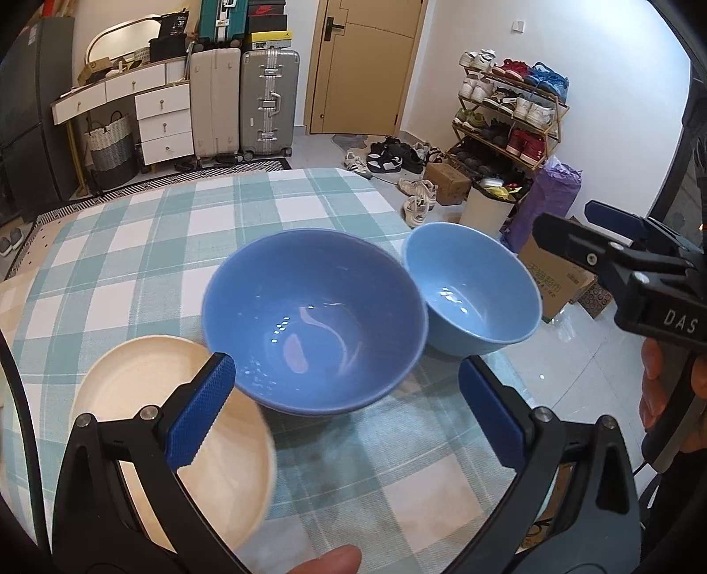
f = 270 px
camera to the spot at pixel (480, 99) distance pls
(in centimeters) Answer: 157.2cm
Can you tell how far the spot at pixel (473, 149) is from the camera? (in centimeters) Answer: 195.8cm
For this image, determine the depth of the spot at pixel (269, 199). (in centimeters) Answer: 58.9cm
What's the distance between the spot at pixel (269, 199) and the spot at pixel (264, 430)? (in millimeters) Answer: 498mm
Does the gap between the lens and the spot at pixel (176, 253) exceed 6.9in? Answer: Yep
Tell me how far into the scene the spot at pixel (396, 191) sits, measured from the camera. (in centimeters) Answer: 193.0cm
